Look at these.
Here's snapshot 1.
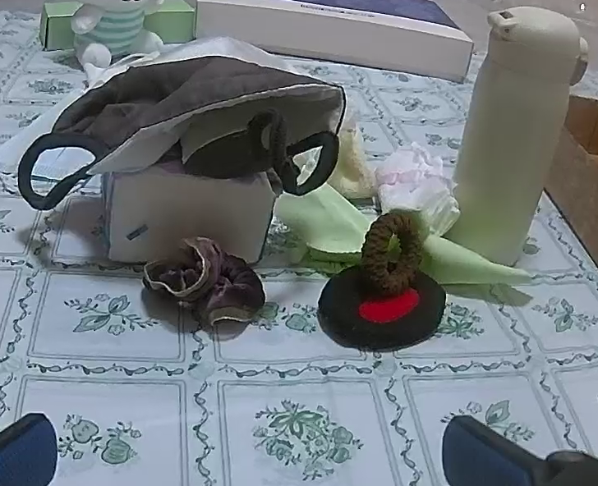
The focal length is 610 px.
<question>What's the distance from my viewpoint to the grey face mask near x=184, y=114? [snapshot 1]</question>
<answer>Around 0.305 m.</answer>
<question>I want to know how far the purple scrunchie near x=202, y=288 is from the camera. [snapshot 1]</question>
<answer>0.315 m from the camera.</answer>
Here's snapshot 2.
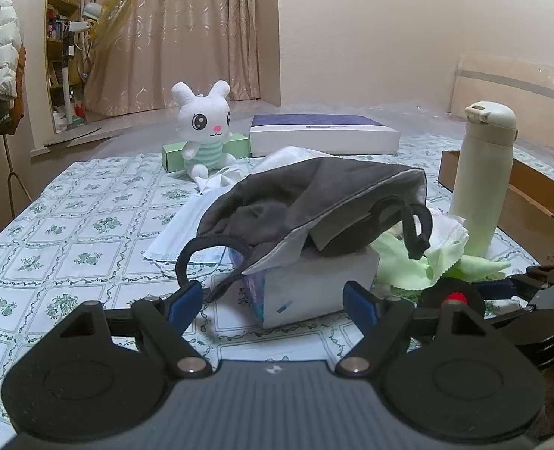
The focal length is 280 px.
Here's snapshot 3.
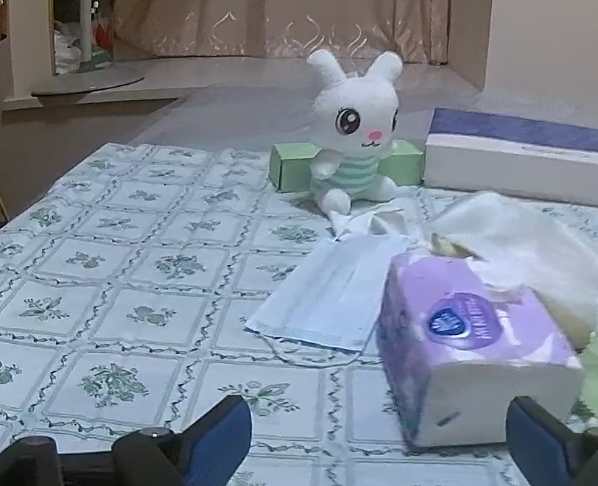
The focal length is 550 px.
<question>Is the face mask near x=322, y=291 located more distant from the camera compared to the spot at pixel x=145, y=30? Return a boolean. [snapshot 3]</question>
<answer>False</answer>
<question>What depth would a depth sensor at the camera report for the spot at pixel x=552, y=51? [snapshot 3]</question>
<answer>1.329 m, roughly.</answer>
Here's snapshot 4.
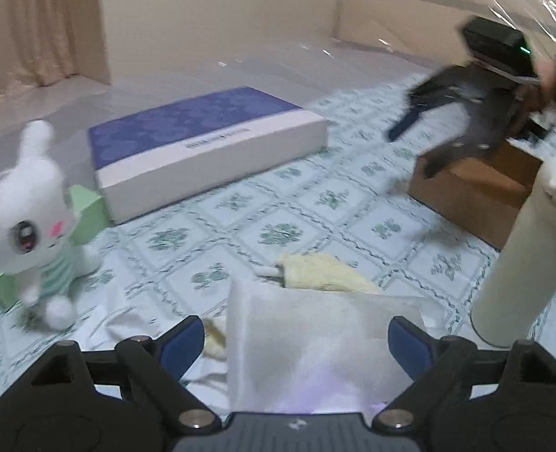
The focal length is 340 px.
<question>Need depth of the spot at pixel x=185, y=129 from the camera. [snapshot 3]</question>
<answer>Around 0.937 m.</answer>
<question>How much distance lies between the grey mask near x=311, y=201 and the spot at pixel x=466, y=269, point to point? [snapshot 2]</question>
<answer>It comes to 0.188 m.</answer>
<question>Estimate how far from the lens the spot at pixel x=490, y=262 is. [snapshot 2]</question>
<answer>About 0.226 m.</answer>
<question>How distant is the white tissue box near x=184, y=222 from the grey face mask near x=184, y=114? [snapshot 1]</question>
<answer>It's about 0.073 m.</answer>
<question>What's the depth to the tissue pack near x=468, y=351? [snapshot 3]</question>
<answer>Close to 0.272 m.</answer>
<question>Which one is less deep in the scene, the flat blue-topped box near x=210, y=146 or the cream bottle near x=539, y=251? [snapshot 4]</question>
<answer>The cream bottle is in front.</answer>
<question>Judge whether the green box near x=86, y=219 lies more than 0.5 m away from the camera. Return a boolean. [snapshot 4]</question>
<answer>False</answer>
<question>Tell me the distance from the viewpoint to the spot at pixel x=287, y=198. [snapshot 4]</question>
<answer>It's 0.443 m away.</answer>
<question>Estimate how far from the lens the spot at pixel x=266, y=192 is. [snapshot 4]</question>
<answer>Somewhere near 0.453 m.</answer>
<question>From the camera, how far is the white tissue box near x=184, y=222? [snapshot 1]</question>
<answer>Its depth is about 0.353 m.</answer>
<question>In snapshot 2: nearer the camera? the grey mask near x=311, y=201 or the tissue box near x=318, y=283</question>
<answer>The nearer one is the grey mask.</answer>
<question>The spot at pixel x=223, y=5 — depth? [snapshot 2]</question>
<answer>The spot at pixel x=223, y=5 sits about 1.516 m away.</answer>
